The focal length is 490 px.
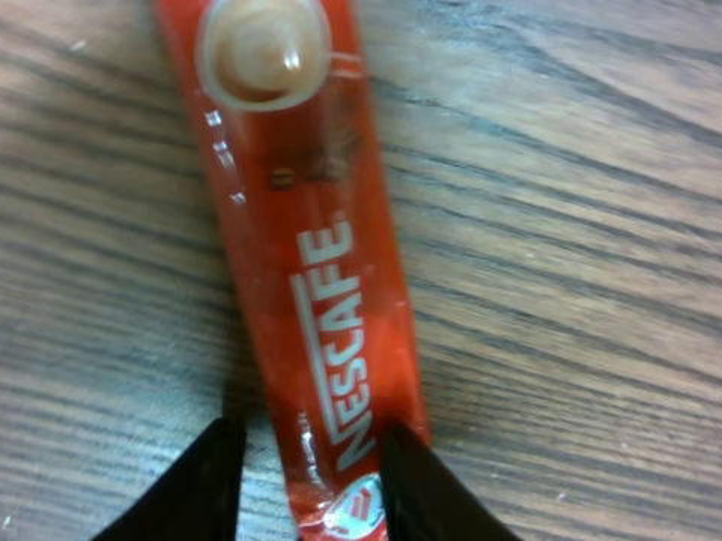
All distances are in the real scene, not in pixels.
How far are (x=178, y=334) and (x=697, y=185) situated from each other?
97 millimetres

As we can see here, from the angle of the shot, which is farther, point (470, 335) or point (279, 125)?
point (470, 335)

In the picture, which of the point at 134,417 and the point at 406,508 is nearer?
the point at 406,508

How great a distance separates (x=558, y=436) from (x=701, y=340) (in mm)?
32

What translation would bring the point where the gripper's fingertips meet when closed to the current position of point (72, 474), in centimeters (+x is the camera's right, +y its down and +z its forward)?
(-5.0, 0.8, 0.1)

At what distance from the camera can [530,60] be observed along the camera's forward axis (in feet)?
0.273

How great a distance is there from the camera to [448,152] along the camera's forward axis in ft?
0.281

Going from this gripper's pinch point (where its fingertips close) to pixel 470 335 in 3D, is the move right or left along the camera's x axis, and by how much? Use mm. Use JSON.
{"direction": "right", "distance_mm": 30}

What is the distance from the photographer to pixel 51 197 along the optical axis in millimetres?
81

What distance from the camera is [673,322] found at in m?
0.098

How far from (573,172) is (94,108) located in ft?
0.273

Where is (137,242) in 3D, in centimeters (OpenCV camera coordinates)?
(-4.0, -0.5, 8.5)

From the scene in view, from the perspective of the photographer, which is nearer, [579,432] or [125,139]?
[125,139]

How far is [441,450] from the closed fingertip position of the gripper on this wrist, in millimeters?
26

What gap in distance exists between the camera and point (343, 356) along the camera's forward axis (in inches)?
3.27

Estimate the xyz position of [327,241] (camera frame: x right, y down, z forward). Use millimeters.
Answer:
(-6, -5, 78)

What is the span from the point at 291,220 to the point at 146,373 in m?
0.044

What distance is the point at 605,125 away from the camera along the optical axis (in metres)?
0.087

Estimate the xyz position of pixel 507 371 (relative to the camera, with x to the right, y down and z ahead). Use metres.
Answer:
(0.028, 0.020, 0.098)

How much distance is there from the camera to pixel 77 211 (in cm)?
8.2

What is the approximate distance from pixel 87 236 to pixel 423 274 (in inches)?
2.41

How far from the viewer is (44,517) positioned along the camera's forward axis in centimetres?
9.7

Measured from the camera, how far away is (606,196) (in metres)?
0.090
